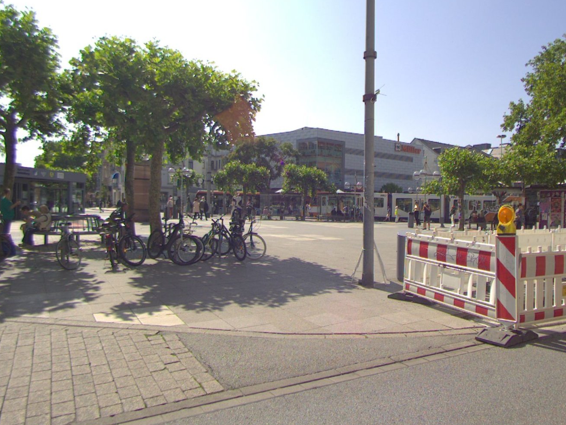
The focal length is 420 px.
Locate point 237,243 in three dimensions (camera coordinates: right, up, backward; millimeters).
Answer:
(-1136, -742, -10757)

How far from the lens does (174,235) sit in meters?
10.9

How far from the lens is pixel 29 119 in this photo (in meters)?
16.0

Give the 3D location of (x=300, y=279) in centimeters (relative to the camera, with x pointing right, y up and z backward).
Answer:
(35, -124, -823)

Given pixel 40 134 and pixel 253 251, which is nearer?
pixel 253 251

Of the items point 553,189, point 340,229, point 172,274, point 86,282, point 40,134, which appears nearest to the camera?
point 86,282

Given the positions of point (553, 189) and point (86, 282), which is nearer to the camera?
point (86, 282)

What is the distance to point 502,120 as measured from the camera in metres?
34.0

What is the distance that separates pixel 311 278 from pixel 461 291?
2.81 meters

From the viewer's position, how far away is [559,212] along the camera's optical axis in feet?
79.1

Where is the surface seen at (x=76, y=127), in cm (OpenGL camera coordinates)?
(-803, 318, -1704)

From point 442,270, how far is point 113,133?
15.0m

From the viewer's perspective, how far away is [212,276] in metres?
8.41

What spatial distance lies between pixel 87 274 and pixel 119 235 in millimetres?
1379

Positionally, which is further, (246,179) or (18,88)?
(246,179)

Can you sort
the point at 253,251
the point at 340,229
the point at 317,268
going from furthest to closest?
the point at 340,229, the point at 253,251, the point at 317,268

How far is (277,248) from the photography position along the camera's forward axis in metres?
12.7

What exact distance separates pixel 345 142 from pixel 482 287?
7262 cm

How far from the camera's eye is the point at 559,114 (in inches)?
1087

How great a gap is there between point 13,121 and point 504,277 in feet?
50.2

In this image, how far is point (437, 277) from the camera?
641cm

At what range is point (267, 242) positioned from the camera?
46.6 ft

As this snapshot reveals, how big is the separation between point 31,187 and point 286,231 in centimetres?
2030
